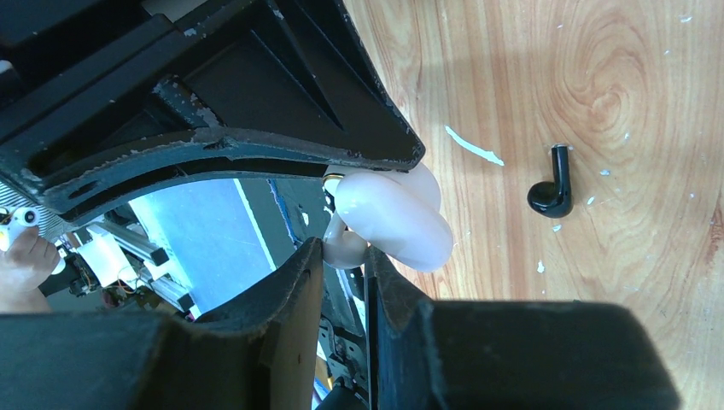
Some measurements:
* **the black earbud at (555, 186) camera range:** 151 millimetres
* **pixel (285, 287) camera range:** 94 millimetres
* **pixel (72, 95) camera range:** 74 millimetres
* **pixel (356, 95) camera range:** 133 millimetres
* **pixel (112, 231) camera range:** 855 millimetres
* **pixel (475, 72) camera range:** 161 millimetres
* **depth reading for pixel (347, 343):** 360 millimetres
